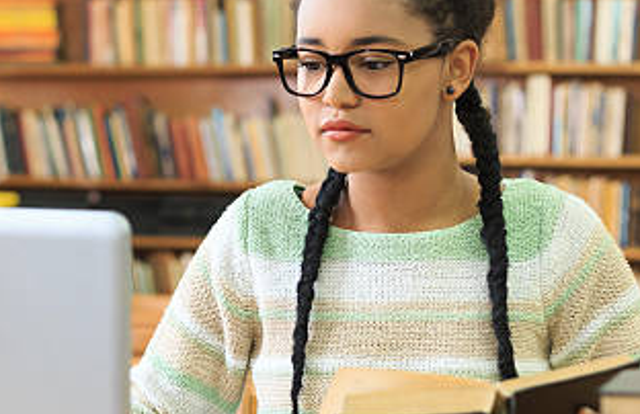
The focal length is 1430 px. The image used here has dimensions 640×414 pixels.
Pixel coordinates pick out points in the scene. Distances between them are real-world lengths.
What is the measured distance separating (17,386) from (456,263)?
2.23 ft

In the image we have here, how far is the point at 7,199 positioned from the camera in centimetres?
453

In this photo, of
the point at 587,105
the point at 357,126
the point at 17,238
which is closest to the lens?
the point at 17,238

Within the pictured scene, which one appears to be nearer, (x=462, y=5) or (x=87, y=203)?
(x=462, y=5)

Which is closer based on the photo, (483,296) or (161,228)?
(483,296)

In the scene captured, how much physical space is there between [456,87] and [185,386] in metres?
0.43

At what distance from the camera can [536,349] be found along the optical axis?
58.8 inches

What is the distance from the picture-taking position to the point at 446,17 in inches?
58.1

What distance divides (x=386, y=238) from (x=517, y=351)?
18 centimetres

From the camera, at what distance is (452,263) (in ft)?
4.92

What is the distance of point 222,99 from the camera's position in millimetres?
5043

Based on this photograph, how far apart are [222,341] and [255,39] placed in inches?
134

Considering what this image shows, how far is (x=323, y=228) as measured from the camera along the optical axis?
1.51 meters

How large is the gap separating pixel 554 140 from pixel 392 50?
3.45 metres

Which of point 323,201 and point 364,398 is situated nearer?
point 364,398

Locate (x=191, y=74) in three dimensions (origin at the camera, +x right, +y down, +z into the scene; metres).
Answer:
(-0.45, -0.46, 5.00)

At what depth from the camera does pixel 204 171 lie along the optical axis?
4.93 m

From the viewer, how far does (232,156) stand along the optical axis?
193 inches

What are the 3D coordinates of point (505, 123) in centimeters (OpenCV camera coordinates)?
(61, -27, 478)

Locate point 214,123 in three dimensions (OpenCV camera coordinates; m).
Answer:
(-0.36, -0.29, 4.92)

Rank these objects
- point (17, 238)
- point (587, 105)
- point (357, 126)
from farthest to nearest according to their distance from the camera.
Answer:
point (587, 105), point (357, 126), point (17, 238)

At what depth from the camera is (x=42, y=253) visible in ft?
2.94

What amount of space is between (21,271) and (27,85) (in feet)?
14.4
